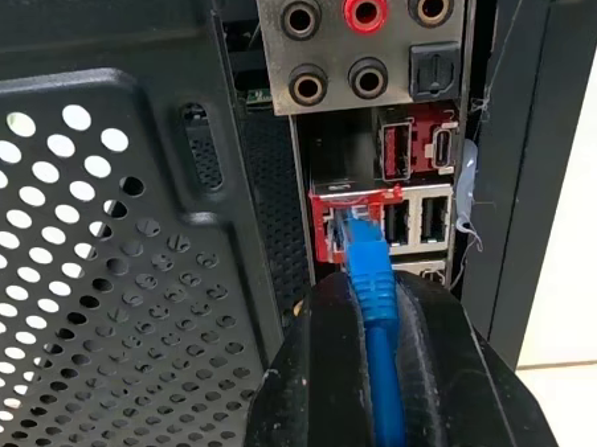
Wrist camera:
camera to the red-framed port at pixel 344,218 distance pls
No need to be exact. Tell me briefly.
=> 118 mm or so.
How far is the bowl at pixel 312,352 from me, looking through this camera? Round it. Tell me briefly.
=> I don't see any bowl in this image.
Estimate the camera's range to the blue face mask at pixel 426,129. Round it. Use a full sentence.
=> I can't find the blue face mask in this picture.
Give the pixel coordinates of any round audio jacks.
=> 363,13
